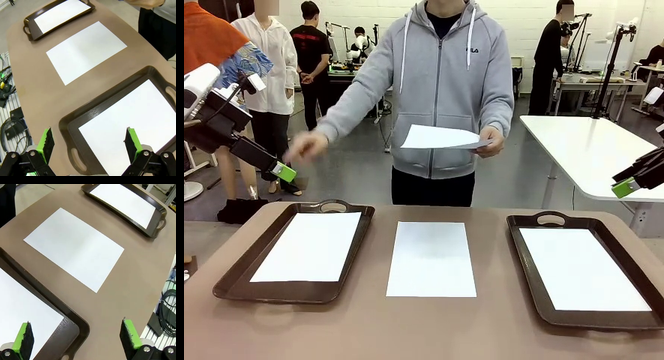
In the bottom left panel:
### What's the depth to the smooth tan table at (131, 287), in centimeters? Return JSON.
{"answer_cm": 53.5}

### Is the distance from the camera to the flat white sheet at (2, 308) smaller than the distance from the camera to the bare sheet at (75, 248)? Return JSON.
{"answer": true}

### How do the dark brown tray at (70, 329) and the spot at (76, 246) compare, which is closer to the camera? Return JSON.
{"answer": "dark brown tray at (70, 329)"}

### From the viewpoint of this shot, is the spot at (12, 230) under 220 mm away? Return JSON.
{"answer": false}

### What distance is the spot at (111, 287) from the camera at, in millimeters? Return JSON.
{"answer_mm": 514}

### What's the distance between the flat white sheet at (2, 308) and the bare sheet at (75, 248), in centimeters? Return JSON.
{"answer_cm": 30.4}

